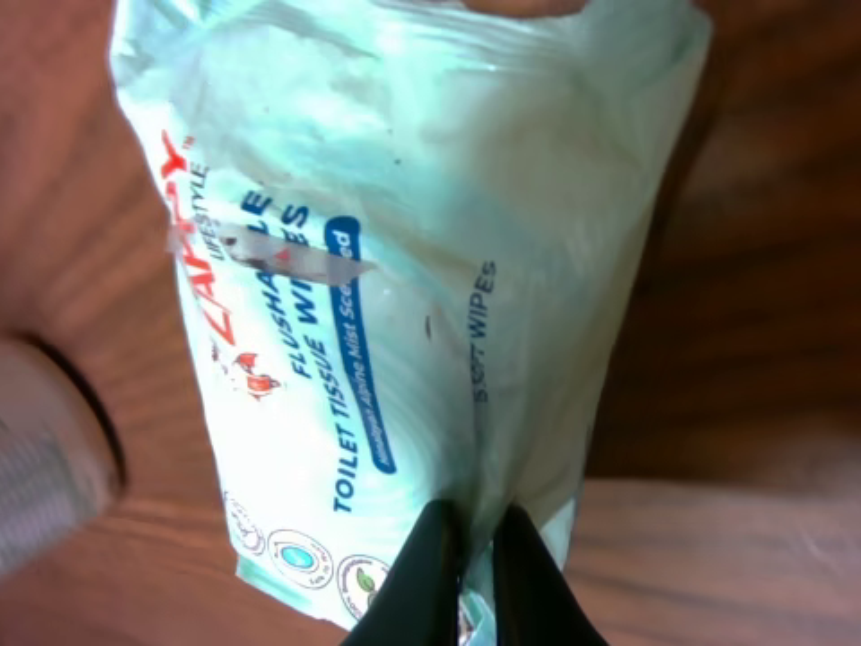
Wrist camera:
1. Vertically, in the tool's frame, how far is it from the tool tip's line to the wipes packet (centimetres)? Roughly is fine.
6cm up relative to the gripper axis.
2. Does the wipes packet lie on the left-hand or right-hand side of the gripper?
The answer is left.
3. Advance the TCP 2.7cm along its approach direction: would it remain short of the wipes packet?
no
